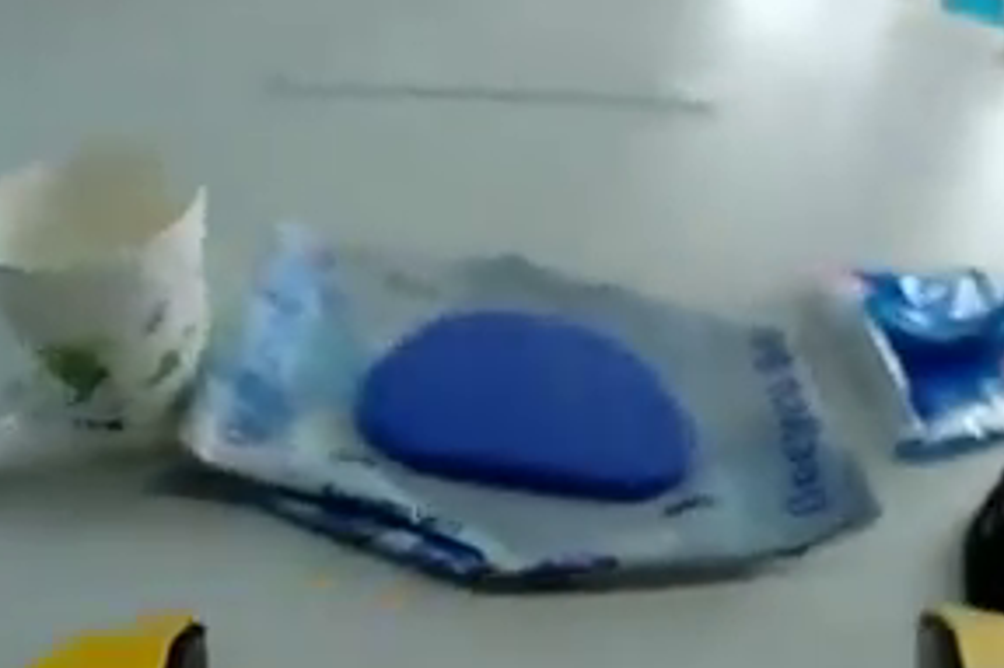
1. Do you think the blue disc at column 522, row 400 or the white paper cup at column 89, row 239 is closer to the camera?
the white paper cup
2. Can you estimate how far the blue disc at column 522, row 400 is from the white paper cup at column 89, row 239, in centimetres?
14.9 cm
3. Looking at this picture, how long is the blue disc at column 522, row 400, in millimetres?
109 mm
